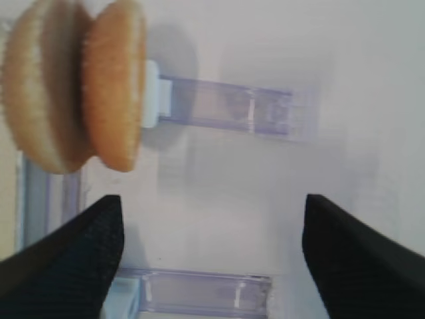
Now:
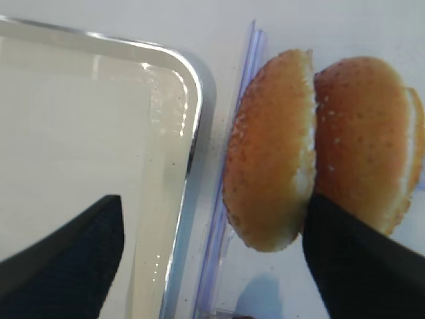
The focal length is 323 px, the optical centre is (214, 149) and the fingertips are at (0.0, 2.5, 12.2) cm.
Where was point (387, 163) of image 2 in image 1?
[111, 74]
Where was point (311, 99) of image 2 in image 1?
[36, 23]
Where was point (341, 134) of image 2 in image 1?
[88, 57]
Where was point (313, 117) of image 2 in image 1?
[38, 38]
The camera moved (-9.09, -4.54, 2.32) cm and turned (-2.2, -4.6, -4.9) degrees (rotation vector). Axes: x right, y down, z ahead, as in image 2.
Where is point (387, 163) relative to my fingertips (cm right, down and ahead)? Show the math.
Match in image 1: (111, 74)
Lens distortion: small
Corrected for the turn = (111, 74) rotated by (2.2, 4.6, 4.9) degrees = (145, 55)
Parallax in x = 145 - 387 = -242 px
Pixels from centre = 145 - 214 = -69 px
Depth = (focal length × move right - pixels from centre × move ahead) / parallax = (323 × (-9.09) - (-69) × 2.32) / (-242) = (-2936.07 - (-160.08)) / (-242) = -2775.99 / (-242) = 11.5 cm
Right of the camera = (x - centre x) × depth / focal length = (387 - 214) × 11.5 / 323 = 6.2 cm
Down from the camera = (y - centre y) × depth / focal length = (163 - 149) × 11.5 / 323 = 0.5 cm
Offset = (right, down, depth) - fingertips = (6.2, 0.5, 11.5) - (0.0, 2.5, 12.2) = (6.2, -2.0, -0.7) cm
Between the fingers? no
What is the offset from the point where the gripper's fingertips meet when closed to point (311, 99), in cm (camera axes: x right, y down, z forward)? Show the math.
Match in image 1: (36, 23)
Lens distortion: small
Corrected for the turn = (36, 23) rotated by (2.2, 4.6, 4.9) degrees = (77, 0)
Parallax in x = 77 - 311 = -234 px
Pixels from centre = 77 - 214 = -137 px
Depth = (focal length × move right - pixels from centre × move ahead) / parallax = (323 × (-9.09) - (-137) × 2.32) / (-234) = (-2936.07 - (-317.84)) / (-234) = -2618.23 / (-234) = 11.2 cm
Right of the camera = (x - centre x) × depth / focal length = (311 - 214) × 11.2 / 323 = 3.4 cm
Down from the camera = (y - centre y) × depth / focal length = (99 - 149) × 11.2 / 323 = -1.7 cm
Offset = (right, down, depth) - fingertips = (3.4, -1.7, 11.2) - (0.0, 2.5, 12.2) = (3.4, -4.2, -1.0) cm
Between the fingers? no
